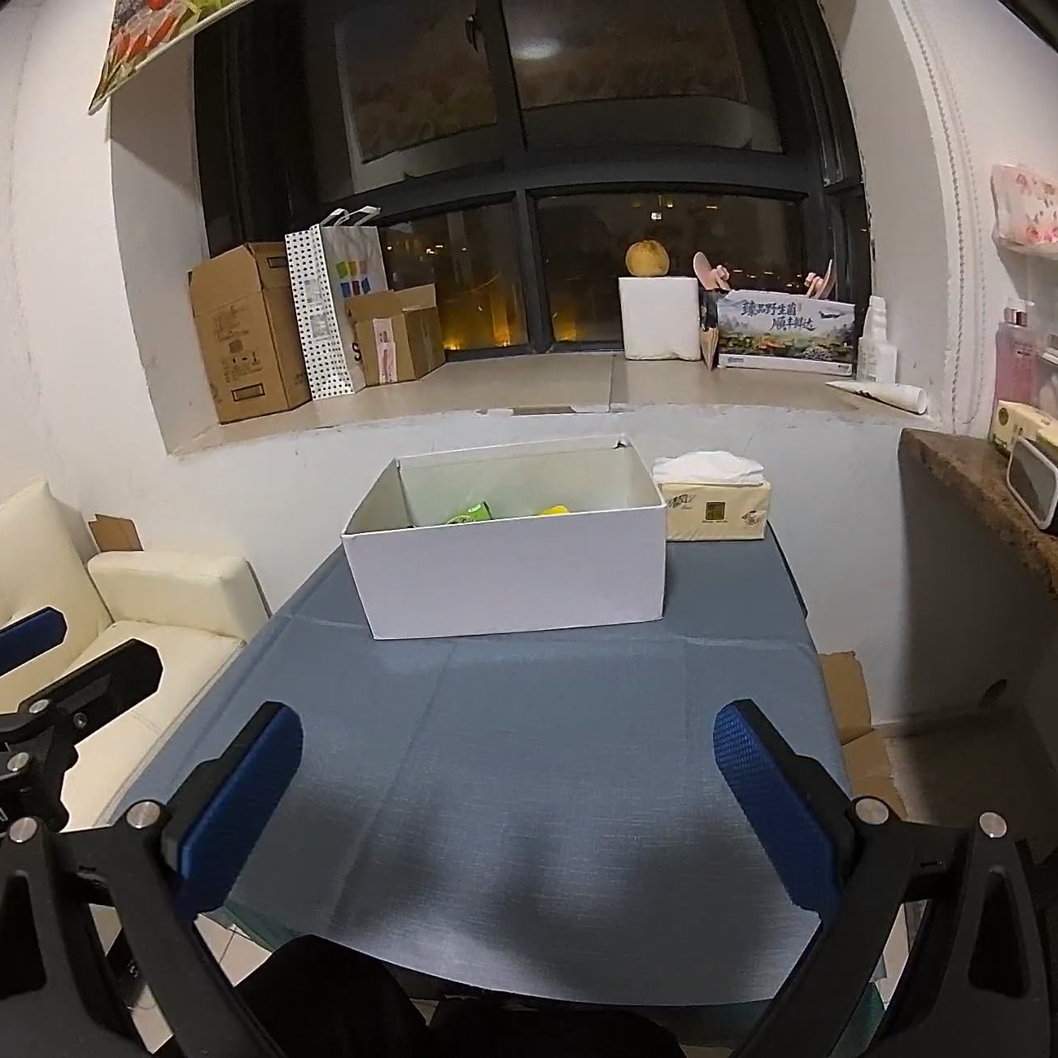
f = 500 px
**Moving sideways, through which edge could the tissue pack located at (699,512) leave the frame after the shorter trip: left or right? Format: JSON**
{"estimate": "right"}

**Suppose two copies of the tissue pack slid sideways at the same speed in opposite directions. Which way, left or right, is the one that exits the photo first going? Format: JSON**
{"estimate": "right"}

